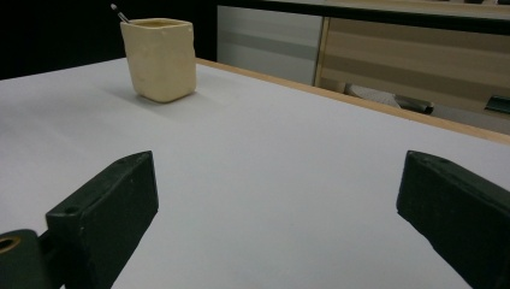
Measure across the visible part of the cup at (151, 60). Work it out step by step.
Real span: about 9.4 cm
Edges: (129, 63), (193, 56)
Span in the image = sqrt((193 - 129)^2 + (63 - 56)^2) = 64 px
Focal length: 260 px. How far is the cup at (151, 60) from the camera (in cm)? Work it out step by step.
Distance from the camera = focal length * real span / span in the image = 260 * 9.4 / 64 = 38.2 cm
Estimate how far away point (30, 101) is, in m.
0.39
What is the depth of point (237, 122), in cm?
35.5
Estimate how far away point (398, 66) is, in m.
1.30
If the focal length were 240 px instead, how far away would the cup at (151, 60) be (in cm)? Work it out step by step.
Distance from the camera = focal length * real span / span in the image = 240 * 9.4 / 64 = 35.2 cm
